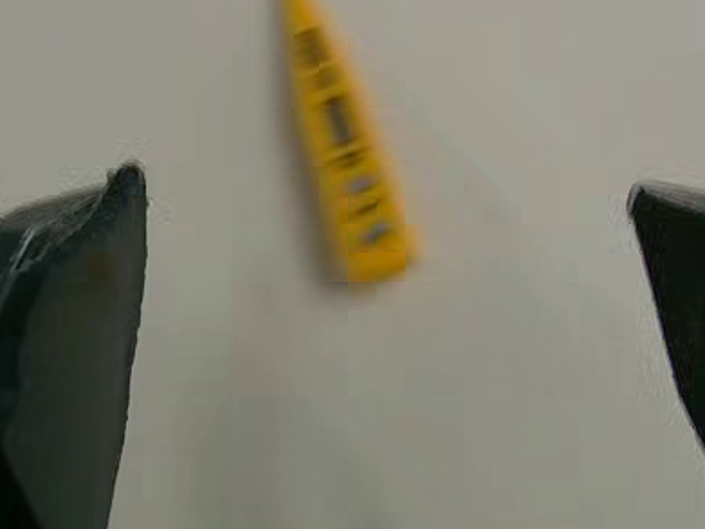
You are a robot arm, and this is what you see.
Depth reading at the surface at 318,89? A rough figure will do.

187 millimetres

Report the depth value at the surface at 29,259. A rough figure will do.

65 millimetres

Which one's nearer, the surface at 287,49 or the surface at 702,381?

the surface at 702,381

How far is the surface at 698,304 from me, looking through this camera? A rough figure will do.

83 millimetres

